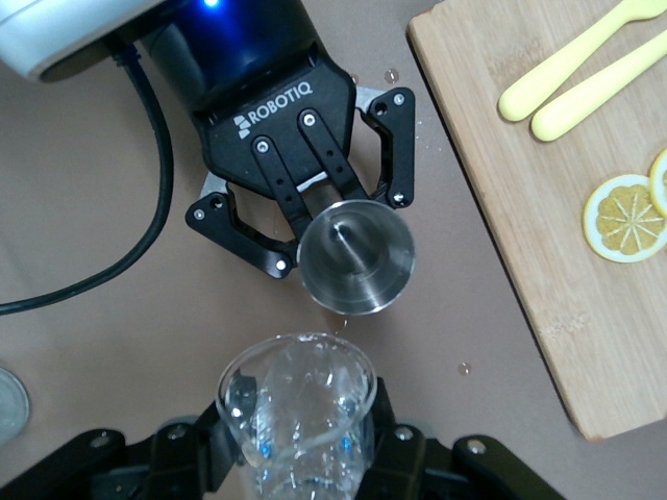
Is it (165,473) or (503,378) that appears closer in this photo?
(165,473)

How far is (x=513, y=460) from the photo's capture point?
0.10 meters

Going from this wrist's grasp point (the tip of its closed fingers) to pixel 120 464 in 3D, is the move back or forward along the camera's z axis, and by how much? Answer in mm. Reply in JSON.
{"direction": "back", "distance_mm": 62}

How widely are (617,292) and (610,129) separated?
0.362 ft

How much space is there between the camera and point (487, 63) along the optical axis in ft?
0.87

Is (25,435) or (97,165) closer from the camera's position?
(97,165)

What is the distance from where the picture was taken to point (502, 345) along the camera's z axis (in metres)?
0.31

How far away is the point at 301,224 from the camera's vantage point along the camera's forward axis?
0.544 feet

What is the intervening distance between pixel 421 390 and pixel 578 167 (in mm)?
198

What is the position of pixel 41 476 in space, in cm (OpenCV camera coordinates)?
(-6.9, 5.3, 9.4)

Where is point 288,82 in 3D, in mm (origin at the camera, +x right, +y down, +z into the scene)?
(-19, -66, 158)

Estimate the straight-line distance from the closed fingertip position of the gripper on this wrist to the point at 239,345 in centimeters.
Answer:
17.7

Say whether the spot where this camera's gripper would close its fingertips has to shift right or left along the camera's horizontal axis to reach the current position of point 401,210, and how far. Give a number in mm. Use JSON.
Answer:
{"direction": "right", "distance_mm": 59}

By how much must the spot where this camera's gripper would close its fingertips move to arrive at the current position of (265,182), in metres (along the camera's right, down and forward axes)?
(-0.018, -0.088, 0.002)

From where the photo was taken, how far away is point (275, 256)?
0.18 meters

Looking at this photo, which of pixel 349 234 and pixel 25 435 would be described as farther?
pixel 25 435

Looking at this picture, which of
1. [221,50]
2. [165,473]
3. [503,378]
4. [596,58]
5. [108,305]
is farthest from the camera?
[108,305]

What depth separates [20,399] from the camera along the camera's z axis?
1.129 feet

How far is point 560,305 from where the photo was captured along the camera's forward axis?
0.926 feet

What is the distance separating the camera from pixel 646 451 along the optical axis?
308 millimetres

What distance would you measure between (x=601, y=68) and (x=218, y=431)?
11.86 inches

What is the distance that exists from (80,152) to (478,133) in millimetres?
301

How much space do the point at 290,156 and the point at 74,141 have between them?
245 millimetres

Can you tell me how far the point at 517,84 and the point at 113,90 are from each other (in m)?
0.29

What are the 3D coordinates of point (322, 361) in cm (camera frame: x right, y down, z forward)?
(-0.5, 4.2, 15.4)

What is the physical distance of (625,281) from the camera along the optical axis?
27.6 cm

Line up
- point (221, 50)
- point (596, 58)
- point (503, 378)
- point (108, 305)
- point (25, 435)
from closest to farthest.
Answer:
point (221, 50) < point (596, 58) < point (503, 378) < point (108, 305) < point (25, 435)
